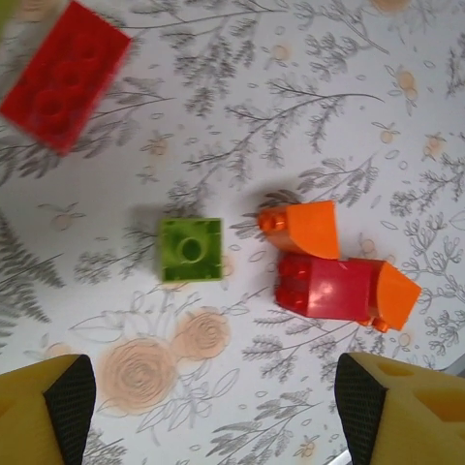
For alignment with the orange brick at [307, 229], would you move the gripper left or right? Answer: right
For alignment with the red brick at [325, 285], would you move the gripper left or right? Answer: right
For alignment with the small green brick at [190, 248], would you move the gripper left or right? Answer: left
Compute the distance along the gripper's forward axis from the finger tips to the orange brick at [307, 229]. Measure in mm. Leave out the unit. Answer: 108
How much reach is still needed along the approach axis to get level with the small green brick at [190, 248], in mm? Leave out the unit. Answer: 98
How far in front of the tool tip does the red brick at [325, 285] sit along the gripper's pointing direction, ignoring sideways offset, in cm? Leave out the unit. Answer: 9.7
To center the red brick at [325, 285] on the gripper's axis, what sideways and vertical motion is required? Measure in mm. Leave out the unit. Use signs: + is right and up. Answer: (60, -39)
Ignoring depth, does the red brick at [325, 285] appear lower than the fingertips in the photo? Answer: no
